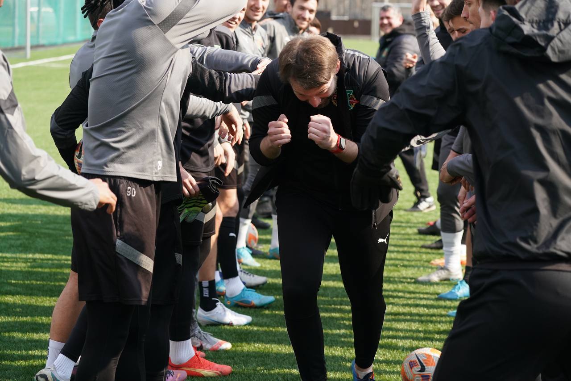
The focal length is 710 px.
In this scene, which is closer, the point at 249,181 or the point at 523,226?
the point at 523,226

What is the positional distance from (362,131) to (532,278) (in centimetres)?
152

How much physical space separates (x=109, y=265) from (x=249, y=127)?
2959 millimetres

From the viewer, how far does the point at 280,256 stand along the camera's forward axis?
3658mm

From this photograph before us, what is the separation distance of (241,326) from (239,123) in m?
1.70

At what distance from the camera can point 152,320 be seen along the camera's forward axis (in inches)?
140

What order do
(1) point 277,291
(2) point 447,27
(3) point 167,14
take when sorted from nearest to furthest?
(3) point 167,14 < (2) point 447,27 < (1) point 277,291

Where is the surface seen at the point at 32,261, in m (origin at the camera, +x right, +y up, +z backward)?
(-2.40, -0.68, -6.70)

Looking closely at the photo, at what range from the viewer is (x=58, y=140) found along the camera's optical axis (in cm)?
347

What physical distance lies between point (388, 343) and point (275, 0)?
207 inches

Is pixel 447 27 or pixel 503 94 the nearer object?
pixel 503 94

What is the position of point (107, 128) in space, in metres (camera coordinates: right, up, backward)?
(-0.79, 0.27, -3.12)

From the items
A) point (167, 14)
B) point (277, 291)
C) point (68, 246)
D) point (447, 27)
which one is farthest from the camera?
point (68, 246)

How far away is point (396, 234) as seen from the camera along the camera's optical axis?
860 centimetres

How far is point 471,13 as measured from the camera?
3.46 meters

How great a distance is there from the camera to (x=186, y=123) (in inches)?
175

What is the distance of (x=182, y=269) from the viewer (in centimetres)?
427

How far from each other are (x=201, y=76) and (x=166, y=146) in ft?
1.40

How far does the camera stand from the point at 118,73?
306cm

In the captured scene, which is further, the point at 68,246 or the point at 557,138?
the point at 68,246

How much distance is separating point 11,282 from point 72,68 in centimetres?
294

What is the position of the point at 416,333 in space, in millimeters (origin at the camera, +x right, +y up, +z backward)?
(954, -1043, -5145)

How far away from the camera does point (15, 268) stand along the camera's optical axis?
6.45 m
